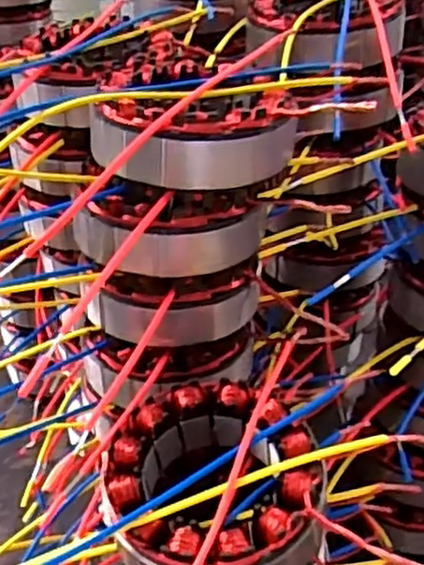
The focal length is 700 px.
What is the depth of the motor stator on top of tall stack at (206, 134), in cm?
30.7
